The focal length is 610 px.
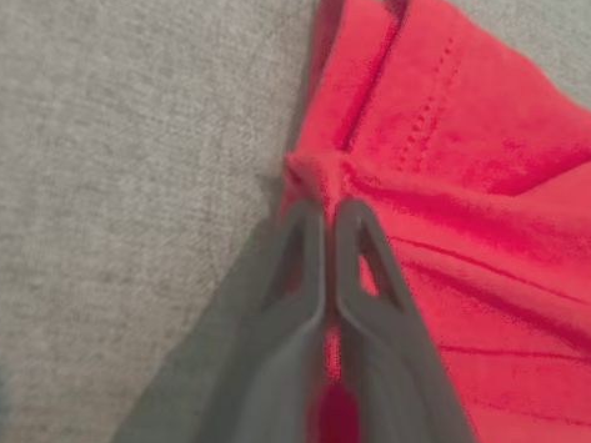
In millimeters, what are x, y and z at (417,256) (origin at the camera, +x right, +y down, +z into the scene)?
(23, 7, 114)

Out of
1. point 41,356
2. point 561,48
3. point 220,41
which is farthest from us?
point 561,48

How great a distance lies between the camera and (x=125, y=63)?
0.340 feet

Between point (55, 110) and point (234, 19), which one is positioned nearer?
point (55, 110)

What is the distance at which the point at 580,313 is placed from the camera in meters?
0.128

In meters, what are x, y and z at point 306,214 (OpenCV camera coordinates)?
(0.002, -0.001, 0.097)

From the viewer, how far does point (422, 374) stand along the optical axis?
0.071 meters

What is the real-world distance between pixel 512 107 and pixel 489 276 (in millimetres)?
42

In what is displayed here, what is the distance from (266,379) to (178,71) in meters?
0.060

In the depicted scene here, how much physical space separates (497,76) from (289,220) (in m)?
0.068

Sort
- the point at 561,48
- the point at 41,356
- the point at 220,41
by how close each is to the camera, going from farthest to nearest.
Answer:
the point at 561,48 → the point at 220,41 → the point at 41,356

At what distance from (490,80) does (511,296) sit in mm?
48

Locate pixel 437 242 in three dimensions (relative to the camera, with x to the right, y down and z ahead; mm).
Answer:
(28, 4, 118)

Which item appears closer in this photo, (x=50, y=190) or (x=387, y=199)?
(x=50, y=190)

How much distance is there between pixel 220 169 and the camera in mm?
108

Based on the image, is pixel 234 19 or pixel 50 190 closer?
pixel 50 190

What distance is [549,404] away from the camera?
127 mm

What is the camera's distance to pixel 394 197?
11.6cm

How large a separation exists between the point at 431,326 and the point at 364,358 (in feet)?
0.142

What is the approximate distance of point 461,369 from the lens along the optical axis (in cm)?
11.8

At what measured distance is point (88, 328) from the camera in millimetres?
92

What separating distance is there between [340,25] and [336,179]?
3.3 centimetres

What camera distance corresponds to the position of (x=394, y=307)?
81 mm
